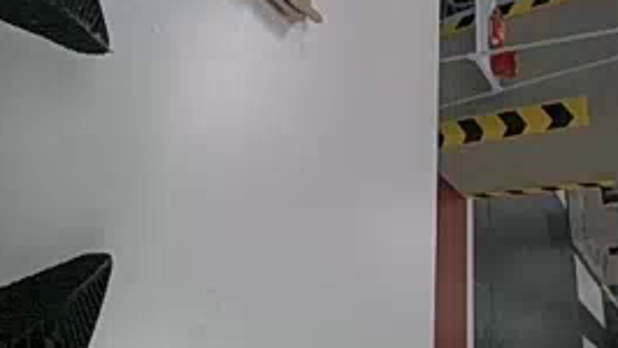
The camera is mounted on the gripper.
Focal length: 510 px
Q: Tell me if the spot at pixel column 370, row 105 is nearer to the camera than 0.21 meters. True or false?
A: false
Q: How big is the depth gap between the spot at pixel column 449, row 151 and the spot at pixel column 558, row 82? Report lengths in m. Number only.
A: 0.36
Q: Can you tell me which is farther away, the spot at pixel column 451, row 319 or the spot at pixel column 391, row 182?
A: spot at pixel column 451, row 319
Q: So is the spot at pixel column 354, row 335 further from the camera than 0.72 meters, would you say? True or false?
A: false
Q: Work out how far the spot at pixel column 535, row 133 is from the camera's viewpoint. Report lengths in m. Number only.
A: 2.31
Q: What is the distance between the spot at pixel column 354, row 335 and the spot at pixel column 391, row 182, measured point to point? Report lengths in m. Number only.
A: 0.16
